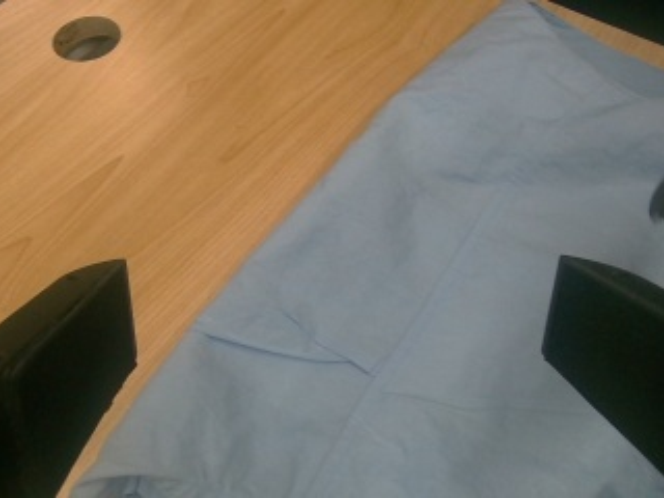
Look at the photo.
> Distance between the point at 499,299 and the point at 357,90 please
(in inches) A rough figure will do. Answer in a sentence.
Going straight from the point at 499,299 to the point at 357,90 covers 7 inches.
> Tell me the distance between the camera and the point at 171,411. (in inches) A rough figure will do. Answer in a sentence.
The distance from the camera to the point at 171,411 is 8 inches.
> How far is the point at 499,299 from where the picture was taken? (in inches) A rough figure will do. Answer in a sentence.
The photo places the point at 499,299 at a depth of 10 inches.
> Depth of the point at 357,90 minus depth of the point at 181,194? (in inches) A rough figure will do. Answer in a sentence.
Taking the point at 181,194 as the reference, the point at 357,90 is farther away by 2 inches.
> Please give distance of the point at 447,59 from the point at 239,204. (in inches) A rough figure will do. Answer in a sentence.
distance from the point at 447,59 to the point at 239,204 is roughly 7 inches
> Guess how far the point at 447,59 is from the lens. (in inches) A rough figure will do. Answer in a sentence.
The point at 447,59 lies at roughly 13 inches from the camera.
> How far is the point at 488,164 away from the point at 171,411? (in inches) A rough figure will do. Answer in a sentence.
The distance of the point at 488,164 from the point at 171,411 is about 9 inches.
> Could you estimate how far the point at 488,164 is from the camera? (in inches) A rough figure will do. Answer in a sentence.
Relative to the camera, the point at 488,164 sits at a depth of 11 inches.
